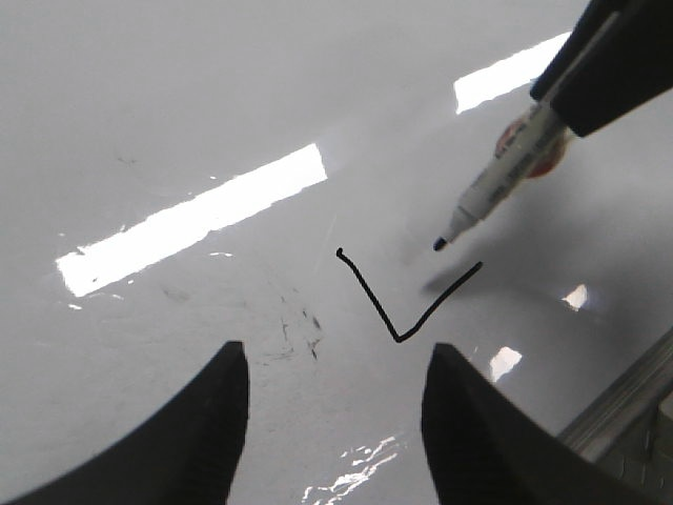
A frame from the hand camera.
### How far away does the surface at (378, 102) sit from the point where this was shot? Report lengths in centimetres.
31.9 centimetres

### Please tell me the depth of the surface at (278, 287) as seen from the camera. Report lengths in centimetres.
24.7 centimetres

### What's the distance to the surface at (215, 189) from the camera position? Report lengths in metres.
0.261 metres

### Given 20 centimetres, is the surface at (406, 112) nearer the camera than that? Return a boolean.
false

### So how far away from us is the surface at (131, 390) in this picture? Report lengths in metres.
0.211 metres

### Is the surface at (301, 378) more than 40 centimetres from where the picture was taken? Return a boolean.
false

